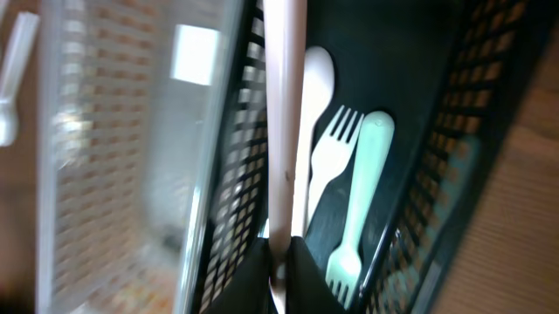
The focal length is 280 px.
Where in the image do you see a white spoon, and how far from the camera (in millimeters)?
(316, 74), 202 millimeters

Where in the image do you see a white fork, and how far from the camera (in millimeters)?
(332, 157), 208 millimeters

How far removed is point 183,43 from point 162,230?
180 mm

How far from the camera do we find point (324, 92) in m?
0.203

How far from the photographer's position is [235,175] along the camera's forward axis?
18.3cm

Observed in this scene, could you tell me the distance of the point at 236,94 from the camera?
15.3 centimetres

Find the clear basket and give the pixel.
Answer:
(131,131)

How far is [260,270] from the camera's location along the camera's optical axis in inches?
2.98

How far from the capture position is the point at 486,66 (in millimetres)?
133

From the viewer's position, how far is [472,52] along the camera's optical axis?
0.505 feet

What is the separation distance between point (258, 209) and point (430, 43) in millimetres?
176

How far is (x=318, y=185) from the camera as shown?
218 mm

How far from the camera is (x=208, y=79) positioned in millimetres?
240

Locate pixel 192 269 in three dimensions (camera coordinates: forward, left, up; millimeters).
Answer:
(167, 50, -67)

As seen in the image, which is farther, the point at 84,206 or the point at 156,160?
the point at 156,160

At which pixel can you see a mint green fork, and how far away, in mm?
[360,201], 204 mm

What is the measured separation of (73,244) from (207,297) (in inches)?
4.83

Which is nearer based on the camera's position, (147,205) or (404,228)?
(404,228)

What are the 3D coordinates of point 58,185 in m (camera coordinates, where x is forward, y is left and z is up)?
(0.202, 0.158, -0.021)

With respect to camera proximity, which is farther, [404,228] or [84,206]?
[84,206]

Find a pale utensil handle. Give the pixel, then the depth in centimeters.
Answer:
[286,131], 8.0 centimeters

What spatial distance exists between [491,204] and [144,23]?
0.965ft
